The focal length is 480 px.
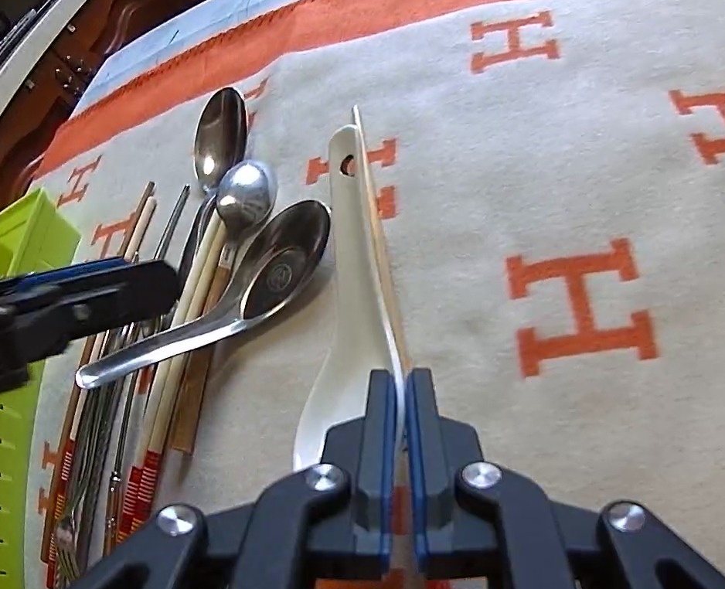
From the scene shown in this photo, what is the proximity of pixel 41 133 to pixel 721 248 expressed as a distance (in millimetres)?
735

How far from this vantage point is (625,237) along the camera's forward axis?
0.148m

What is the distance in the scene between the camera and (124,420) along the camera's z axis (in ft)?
0.657

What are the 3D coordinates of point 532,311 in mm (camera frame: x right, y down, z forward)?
(57, 6, 152)

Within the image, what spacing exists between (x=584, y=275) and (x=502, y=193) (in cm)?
4.8

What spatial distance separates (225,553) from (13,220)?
0.358m

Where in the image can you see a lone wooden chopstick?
(385,261)

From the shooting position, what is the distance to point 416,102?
21.7 cm

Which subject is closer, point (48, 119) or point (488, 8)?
point (488, 8)

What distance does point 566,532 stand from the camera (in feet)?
0.224

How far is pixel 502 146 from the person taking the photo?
0.610ft

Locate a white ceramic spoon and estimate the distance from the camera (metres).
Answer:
(347, 269), 0.148 metres

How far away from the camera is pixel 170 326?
0.683 feet

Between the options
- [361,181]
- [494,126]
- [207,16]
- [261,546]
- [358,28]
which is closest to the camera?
[261,546]

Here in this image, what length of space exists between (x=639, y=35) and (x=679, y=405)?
0.597ft

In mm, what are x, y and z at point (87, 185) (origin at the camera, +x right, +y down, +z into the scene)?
(-225, -84, 331)

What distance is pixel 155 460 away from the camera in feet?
0.603

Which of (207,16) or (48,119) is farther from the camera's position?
(48,119)

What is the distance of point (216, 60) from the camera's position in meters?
0.328
